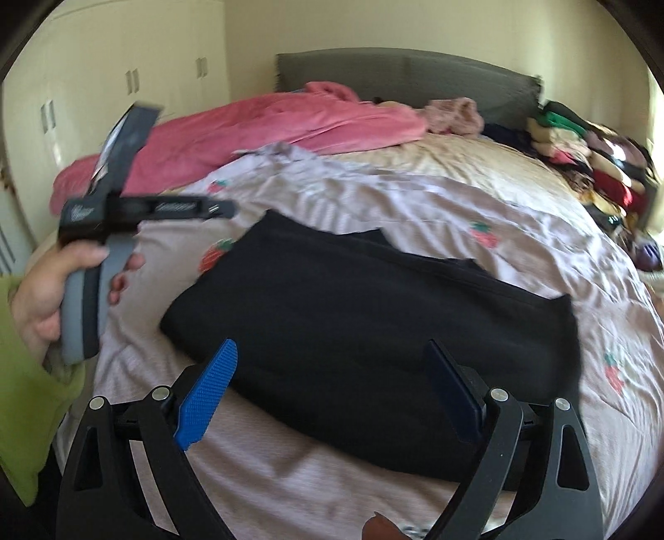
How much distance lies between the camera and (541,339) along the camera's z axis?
0.19 m

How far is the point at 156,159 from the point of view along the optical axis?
2.194ft

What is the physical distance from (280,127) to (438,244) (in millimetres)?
652

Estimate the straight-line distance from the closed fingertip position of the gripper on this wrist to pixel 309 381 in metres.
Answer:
0.06

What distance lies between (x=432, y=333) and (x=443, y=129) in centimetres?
143.0

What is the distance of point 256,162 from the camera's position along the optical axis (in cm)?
65.7

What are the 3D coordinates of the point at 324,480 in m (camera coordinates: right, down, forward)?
(-0.004, 0.138, 0.128)

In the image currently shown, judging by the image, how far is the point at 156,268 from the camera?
31.7 cm

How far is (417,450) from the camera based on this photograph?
13.5 centimetres

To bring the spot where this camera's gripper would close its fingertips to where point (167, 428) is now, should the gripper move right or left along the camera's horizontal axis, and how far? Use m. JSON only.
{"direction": "left", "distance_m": 0.047}

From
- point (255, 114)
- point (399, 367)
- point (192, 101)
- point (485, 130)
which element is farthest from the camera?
point (192, 101)

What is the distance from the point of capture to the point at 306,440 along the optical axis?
15.2cm

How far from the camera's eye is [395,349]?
0.656ft

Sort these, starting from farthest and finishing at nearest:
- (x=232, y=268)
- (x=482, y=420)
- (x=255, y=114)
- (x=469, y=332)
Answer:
(x=255, y=114)
(x=232, y=268)
(x=469, y=332)
(x=482, y=420)

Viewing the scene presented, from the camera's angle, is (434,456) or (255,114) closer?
(434,456)

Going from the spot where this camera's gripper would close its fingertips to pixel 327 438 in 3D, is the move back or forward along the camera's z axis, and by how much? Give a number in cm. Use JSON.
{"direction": "forward", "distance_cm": 2.2}

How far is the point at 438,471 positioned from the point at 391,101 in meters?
2.01

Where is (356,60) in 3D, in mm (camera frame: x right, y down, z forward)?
(205, -1657, 1479)

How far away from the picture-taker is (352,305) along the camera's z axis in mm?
236

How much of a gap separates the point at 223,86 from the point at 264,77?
20.62 inches

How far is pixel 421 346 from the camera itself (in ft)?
0.64

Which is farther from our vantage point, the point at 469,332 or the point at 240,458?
the point at 469,332

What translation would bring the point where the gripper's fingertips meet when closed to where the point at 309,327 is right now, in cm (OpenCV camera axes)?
(-1.8, 1.0, 8.1)

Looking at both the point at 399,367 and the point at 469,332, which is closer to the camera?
the point at 399,367

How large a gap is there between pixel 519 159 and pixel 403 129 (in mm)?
663

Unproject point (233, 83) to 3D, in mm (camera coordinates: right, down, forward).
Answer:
(-1049, -2044, 2046)

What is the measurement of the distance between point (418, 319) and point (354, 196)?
0.876ft
